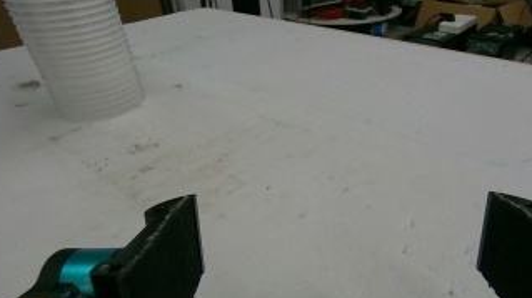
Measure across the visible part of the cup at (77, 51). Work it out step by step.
Physical size ≈ 6.8 cm
Edge pixels: (36, 65), (126, 35)
Size in pixels = √((126 - 36)² + (65 - 35)²) = 95 px
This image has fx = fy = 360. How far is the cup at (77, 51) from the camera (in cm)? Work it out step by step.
Depth = focal length × physical size / size in pixels = 360 × 6.8 / 95 = 25.8 cm
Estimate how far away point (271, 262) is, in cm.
16.6
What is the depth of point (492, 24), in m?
1.578
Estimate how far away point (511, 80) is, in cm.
32.3
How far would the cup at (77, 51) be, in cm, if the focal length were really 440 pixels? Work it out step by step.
Depth = focal length × physical size / size in pixels = 440 × 6.8 / 95 = 31.5 cm
